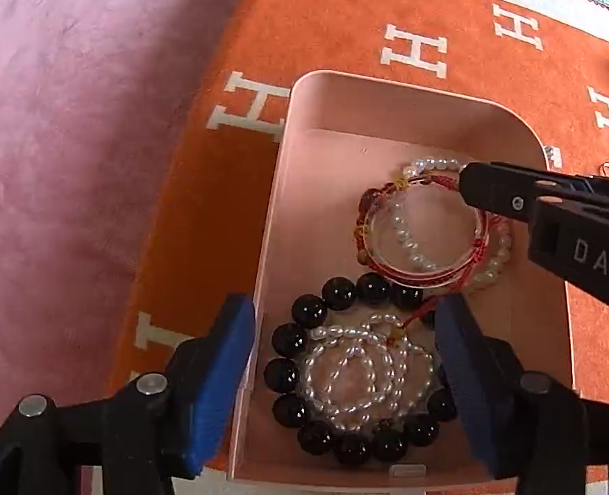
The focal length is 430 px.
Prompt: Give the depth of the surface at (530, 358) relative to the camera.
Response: Estimated at 174 mm.

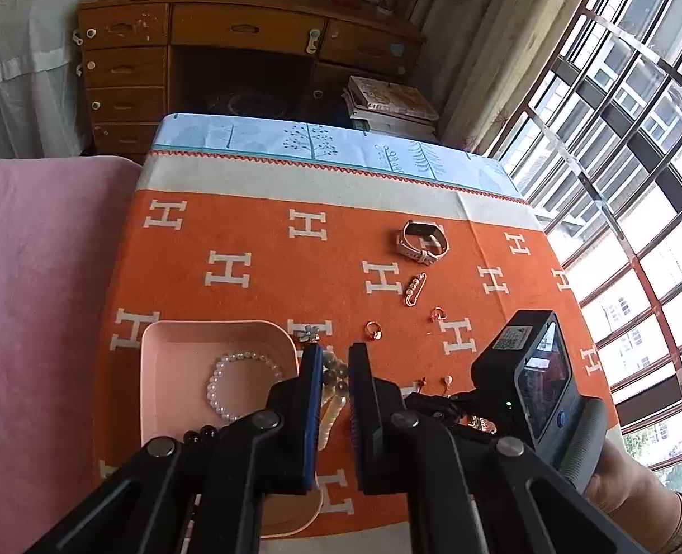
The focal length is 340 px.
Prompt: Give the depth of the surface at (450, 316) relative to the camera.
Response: Estimated at 401 mm.

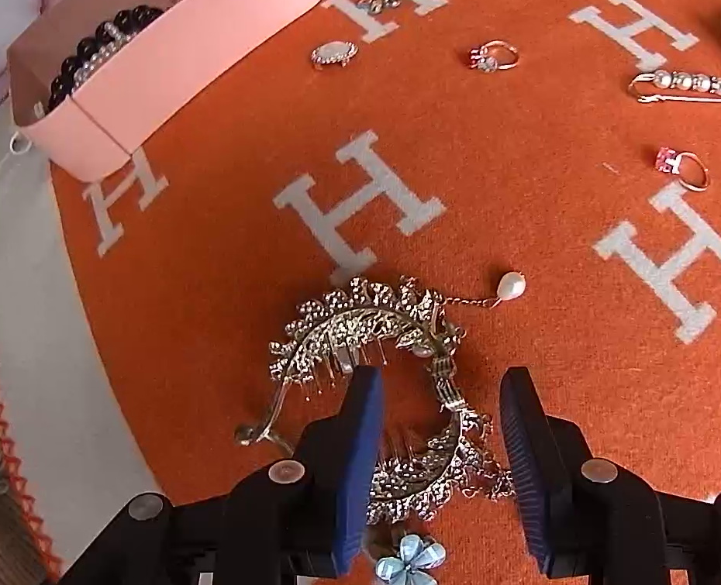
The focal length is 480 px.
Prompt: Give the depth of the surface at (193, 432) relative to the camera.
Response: Estimated at 155 mm.

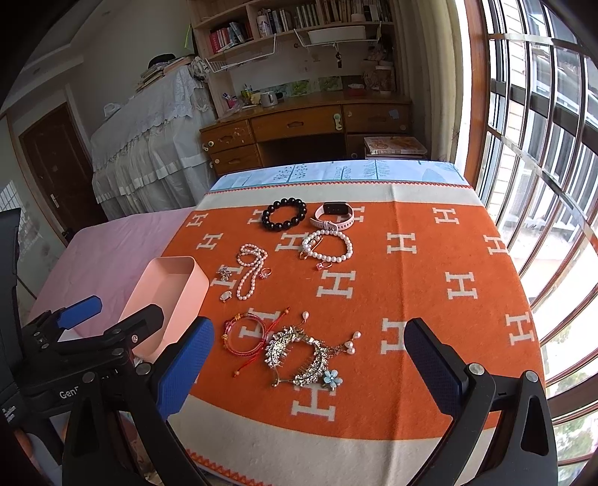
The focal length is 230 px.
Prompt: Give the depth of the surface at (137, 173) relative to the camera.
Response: Estimated at 1270 mm.

